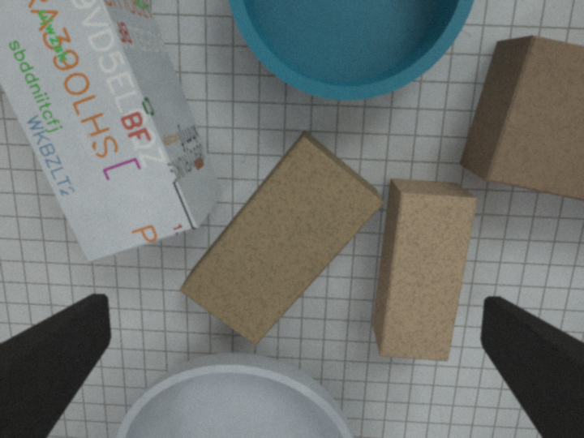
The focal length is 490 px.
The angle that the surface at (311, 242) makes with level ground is 0 deg.
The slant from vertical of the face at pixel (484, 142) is 0 deg.
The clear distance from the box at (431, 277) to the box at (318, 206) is 5 millimetres.
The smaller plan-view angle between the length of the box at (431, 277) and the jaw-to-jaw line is 87 deg.
